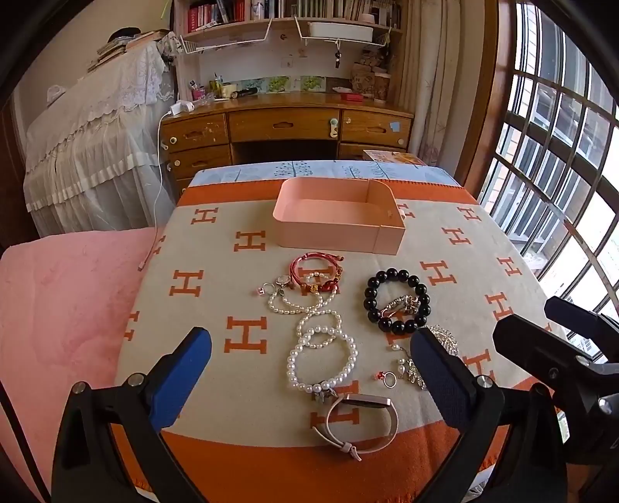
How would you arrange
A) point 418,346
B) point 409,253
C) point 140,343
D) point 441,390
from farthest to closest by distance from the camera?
point 409,253 → point 140,343 → point 418,346 → point 441,390

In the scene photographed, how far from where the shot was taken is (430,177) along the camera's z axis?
0.52m

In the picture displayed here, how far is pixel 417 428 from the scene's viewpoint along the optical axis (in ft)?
0.55

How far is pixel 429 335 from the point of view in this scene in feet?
0.32

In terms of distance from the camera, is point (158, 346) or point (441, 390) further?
point (158, 346)

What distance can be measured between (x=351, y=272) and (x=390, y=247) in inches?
2.69

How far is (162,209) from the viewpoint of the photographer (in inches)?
43.99

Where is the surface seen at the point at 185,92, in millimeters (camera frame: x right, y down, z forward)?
(-687, -951, 942)

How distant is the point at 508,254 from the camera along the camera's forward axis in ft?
1.08

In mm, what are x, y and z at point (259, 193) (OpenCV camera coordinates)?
(-91, -130, 430)

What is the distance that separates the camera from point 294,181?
385mm

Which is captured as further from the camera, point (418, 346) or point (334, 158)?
point (334, 158)

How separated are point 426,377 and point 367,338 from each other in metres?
0.15

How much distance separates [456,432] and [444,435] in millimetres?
15

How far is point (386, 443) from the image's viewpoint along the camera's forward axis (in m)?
0.16

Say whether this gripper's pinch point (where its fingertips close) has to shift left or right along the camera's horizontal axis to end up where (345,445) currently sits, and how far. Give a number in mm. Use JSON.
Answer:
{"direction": "right", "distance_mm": 31}

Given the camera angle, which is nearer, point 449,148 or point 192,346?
point 192,346

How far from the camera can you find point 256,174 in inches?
19.26

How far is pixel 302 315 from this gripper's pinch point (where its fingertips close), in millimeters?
131

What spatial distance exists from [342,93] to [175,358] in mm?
1267

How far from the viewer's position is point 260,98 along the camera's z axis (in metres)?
1.00

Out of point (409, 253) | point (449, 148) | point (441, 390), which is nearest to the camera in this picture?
point (441, 390)

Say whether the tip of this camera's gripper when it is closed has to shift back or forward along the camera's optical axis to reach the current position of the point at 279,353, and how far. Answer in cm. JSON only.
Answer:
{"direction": "forward", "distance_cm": 9.7}

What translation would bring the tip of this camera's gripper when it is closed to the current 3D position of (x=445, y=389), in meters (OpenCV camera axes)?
(0.054, 0.015, -0.059)

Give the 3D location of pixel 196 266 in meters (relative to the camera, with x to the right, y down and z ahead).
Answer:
(-0.155, 0.006, 0.304)

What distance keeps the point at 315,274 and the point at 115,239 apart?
64.3cm

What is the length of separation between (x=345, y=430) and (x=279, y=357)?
0.10m
